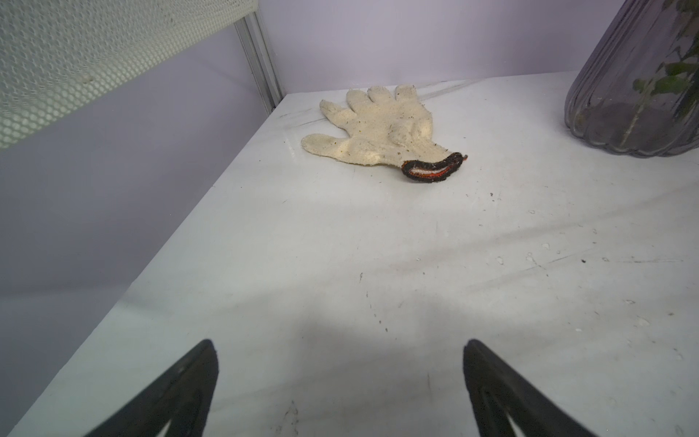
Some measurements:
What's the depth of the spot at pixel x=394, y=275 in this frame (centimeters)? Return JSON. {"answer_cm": 17.5}
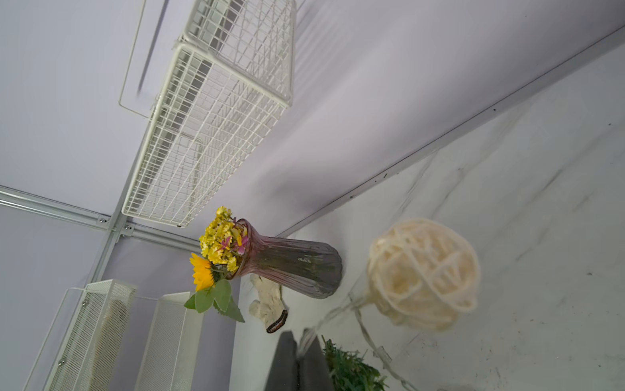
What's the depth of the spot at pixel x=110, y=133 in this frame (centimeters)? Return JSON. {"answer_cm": 45.5}
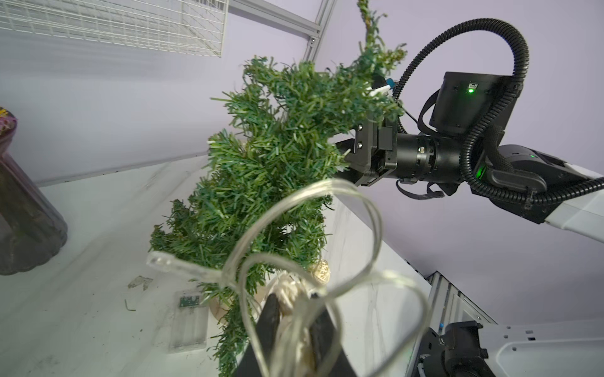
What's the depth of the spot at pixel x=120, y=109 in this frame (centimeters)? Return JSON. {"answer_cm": 45.4}
